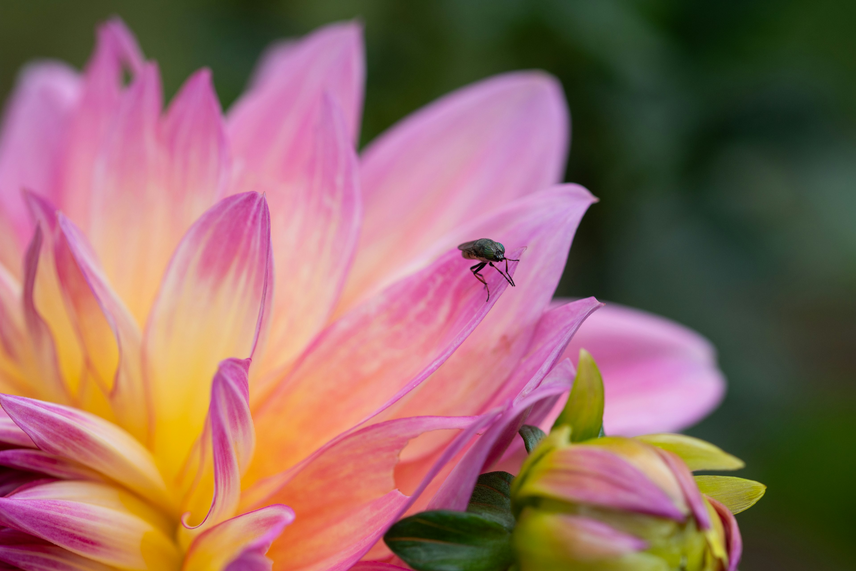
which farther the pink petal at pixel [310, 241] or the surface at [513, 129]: the surface at [513, 129]
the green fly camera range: 4.5 inches
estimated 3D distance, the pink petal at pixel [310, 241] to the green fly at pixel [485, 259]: 1.0 inches
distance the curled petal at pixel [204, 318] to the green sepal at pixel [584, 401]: 1.8 inches
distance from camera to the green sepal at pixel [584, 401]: 4.2 inches
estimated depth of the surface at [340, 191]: 5.0 inches
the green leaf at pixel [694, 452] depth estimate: 4.4 inches
